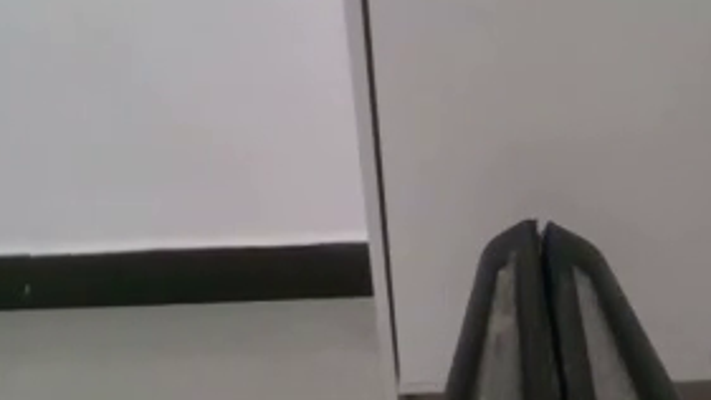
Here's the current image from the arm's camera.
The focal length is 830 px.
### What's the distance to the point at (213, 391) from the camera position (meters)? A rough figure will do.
It's about 0.69 meters away.

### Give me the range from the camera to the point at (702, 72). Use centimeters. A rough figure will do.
That's 40 centimeters.

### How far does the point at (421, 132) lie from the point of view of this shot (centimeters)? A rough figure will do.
The point at (421, 132) sits about 42 centimeters away.

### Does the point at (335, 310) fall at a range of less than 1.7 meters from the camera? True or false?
True.

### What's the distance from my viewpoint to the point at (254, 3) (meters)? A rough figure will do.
Estimated at 0.63 meters.

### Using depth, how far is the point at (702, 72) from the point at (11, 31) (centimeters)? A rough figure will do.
49 centimeters or so.

